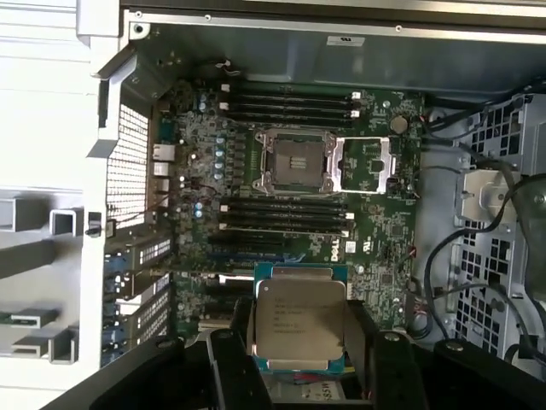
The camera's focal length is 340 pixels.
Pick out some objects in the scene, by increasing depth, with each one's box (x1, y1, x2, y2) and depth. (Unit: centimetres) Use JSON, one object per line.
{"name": "metal CPU socket", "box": [254, 279, 346, 370], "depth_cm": 15.9}
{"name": "black cable", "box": [503, 343, 520, 364], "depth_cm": 31.9}
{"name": "black cable", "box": [434, 284, 546, 366], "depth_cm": 32.5}
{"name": "black cable", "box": [428, 77, 546, 132], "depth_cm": 34.7}
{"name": "black RAM slot", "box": [225, 111, 352, 128], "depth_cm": 39.0}
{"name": "black RAM slot", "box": [229, 102, 350, 119], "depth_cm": 39.1}
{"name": "black RAM slot", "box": [229, 89, 352, 109], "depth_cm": 39.1}
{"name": "black RAM slot", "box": [229, 203, 345, 217], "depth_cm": 39.2}
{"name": "metal CPU socket", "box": [253, 128, 336, 194], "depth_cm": 39.3}
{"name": "black RAM slot", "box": [220, 214, 350, 231], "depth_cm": 39.4}
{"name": "green computer motherboard", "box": [159, 81, 423, 337], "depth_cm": 39.4}
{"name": "black RAM slot", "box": [224, 224, 341, 236], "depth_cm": 39.5}
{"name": "black RAM slot", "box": [222, 197, 347, 214], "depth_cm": 39.6}
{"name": "black RAM slot", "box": [224, 209, 347, 224], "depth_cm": 39.6}
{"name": "black cable", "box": [407, 309, 433, 340], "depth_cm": 40.3}

